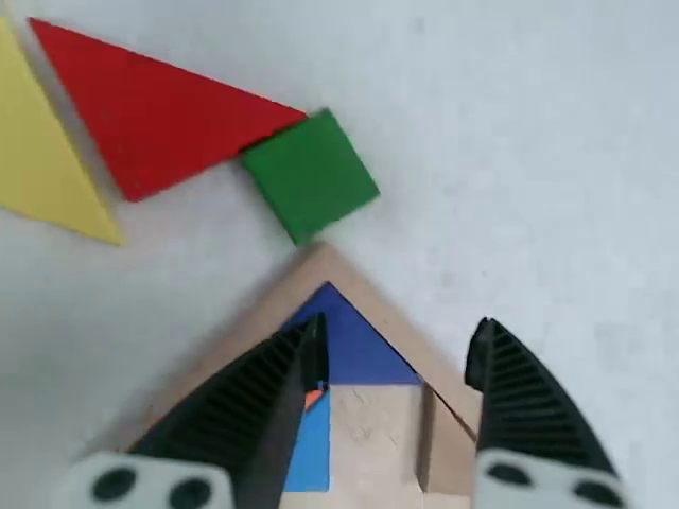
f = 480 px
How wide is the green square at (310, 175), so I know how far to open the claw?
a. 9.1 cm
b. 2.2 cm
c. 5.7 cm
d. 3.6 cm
d
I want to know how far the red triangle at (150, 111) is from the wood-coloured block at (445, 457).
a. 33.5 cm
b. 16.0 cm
b
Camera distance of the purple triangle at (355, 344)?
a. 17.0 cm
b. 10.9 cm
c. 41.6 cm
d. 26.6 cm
a
